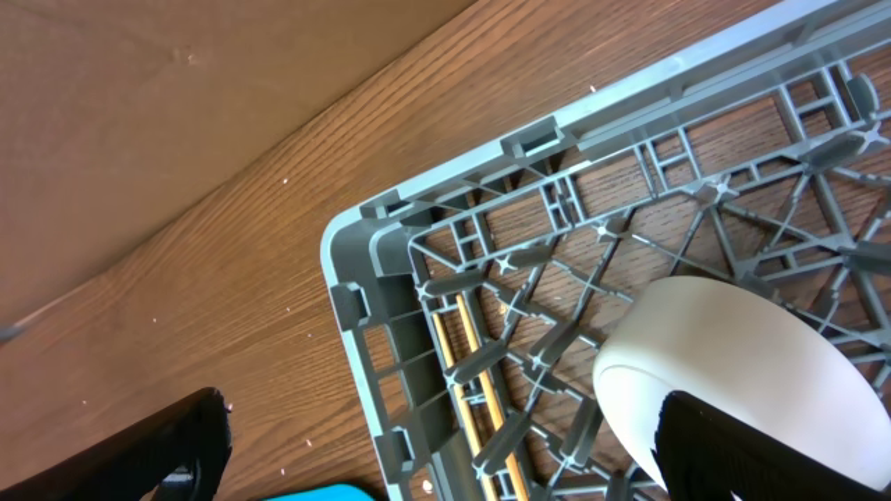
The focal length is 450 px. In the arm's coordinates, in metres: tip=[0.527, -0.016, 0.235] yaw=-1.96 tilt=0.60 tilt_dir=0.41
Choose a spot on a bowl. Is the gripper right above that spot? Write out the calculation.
Bowl: at (737, 369)
Spot straight below the gripper: (595, 292)
Gap right in the image: about 0.067 m
Gap up in the image: about -0.014 m
Image right, in the arm's axes = (cos(yaw), sin(yaw)) = (cos(-1.96), sin(-1.96)) = (-0.379, -0.925)
Image up, in the arm's axes = (-sin(yaw), cos(yaw)) = (0.925, -0.379)
Move = gap right * image right + gap up * image up = 0.067 * (-0.379, -0.925) + (-0.014) * (0.925, -0.379) = (-0.038, -0.057) m
Target = tip + move = (0.527, -0.016) + (-0.038, -0.057) = (0.489, -0.073) m
Distance to move = sqrt((-0.038)^2 + (-0.057)^2) = 0.069 m
Lined up (within 0.02 m)? 0.069 >= 0.02, so no
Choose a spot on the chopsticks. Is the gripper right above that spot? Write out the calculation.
Chopsticks: at (465, 416)
Spot straight below the gripper: (595, 292)
Gap right in the image: about -0.088 m
Gap up in the image: about -0.096 m
Image right, in the arm's axes = (cos(yaw), sin(yaw)) = (cos(-1.96), sin(-1.96)) = (-0.379, -0.925)
Image up, in the arm's axes = (-sin(yaw), cos(yaw)) = (0.925, -0.379)
Move = gap right * image right + gap up * image up = -0.088 * (-0.379, -0.925) + (-0.096) * (0.925, -0.379) = (-0.055, 0.118) m
Target = tip + move = (0.527, -0.016) + (-0.055, 0.118) = (0.472, 0.102) m
Distance to move = sqrt((-0.055)^2 + 0.118^2) = 0.130 m
Lined up (within 0.02 m)? 0.130 >= 0.02, so no
